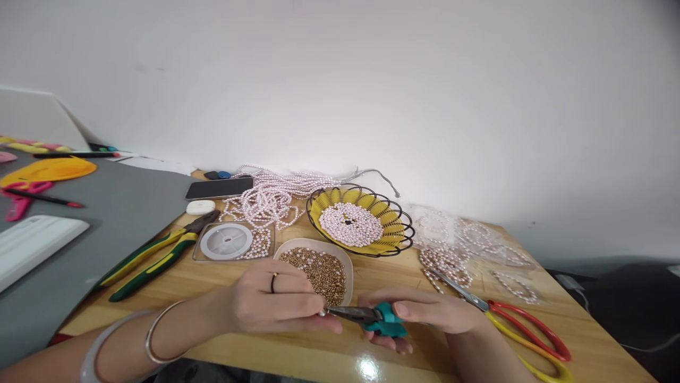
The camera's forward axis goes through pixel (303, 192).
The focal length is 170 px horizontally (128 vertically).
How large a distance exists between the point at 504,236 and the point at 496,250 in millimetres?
91

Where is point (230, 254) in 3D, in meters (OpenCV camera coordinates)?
(-0.122, 0.136, 0.276)

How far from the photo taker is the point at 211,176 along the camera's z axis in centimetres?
42.6

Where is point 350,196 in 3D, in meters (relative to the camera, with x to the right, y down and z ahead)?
(0.115, 0.015, 0.410)

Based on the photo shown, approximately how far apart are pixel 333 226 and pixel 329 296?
0.489ft

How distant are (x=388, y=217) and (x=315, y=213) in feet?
0.54

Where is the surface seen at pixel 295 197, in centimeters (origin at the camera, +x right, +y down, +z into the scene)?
(-2.1, 1.7, 42.2)

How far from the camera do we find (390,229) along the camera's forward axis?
13.70 inches

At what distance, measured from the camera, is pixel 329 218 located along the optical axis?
0.36 meters

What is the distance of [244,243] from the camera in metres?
0.30

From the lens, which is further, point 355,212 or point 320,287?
point 355,212

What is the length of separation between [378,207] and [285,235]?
0.23m

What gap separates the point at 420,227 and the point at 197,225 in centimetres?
47.0

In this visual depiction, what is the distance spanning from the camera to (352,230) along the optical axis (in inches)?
13.52

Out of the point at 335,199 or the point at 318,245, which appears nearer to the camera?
the point at 318,245

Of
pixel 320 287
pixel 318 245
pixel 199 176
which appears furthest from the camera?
pixel 199 176

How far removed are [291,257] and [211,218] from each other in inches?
7.23

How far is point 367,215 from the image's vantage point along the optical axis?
386 mm

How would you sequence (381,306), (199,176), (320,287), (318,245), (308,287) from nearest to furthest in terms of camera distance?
(308,287) < (381,306) < (320,287) < (318,245) < (199,176)

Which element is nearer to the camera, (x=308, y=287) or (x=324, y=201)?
(x=308, y=287)

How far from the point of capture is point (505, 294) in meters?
0.30

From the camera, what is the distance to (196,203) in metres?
0.35

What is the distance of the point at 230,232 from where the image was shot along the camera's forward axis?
31.1cm
